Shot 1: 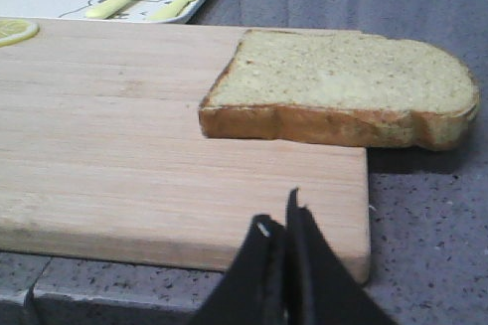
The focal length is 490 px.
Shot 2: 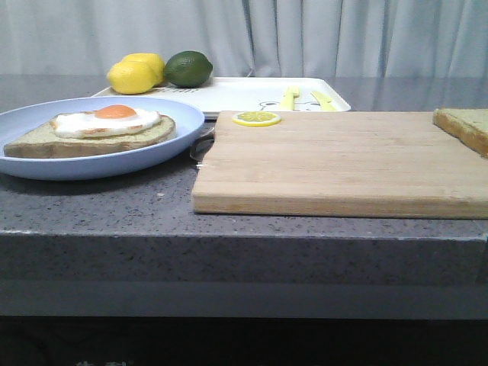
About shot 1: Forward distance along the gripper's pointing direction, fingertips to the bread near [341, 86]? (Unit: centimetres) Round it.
16
